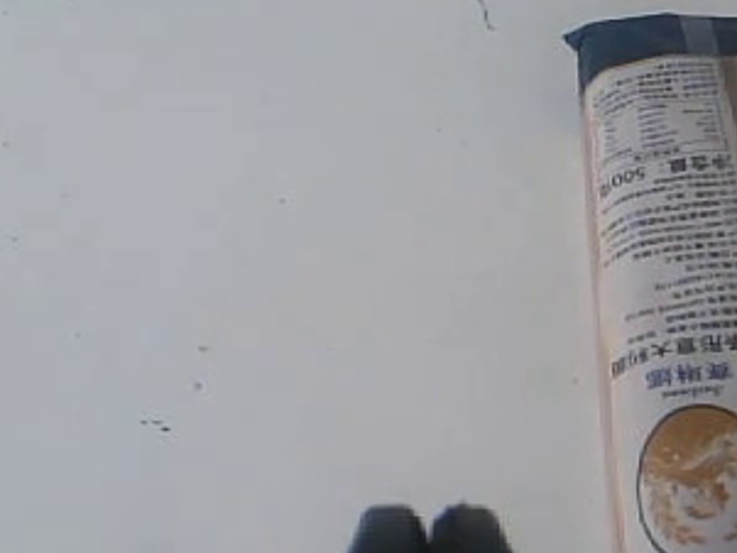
distance camera to the spot at (47, 116): 46 centimeters
the spot at (358, 126) camera depth: 43 centimeters
less depth (the spot at (25, 140) vs the spot at (618, 422)): The spot at (618, 422)
further back: the spot at (192, 436) or the spot at (204, 162): The spot at (204, 162)
estimated depth of the spot at (348, 33): 48 centimeters
the spot at (204, 162) distance from the spot at (25, 140): 7 centimeters
